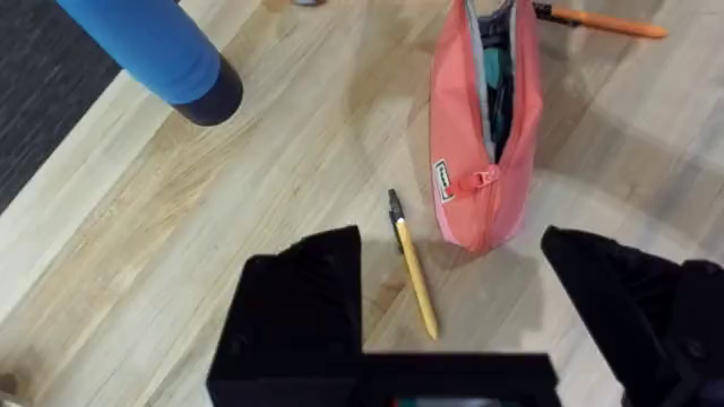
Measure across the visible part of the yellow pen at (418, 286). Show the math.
Actual span: about 14.8 cm
Endpoints: (388, 190), (435, 339)
Apparent span = sqrt((435 - 388)^2 + (339 - 190)^2) = 156 px
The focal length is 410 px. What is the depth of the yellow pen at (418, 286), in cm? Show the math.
Depth = focal length * actual span / apparent span = 410 * 14.8 / 156 = 38.9 cm
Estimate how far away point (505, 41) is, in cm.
37.7
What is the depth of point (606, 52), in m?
0.417
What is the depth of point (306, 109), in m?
0.443
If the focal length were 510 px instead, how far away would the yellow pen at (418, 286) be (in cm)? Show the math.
Depth = focal length * actual span / apparent span = 510 * 14.8 / 156 = 48.4 cm
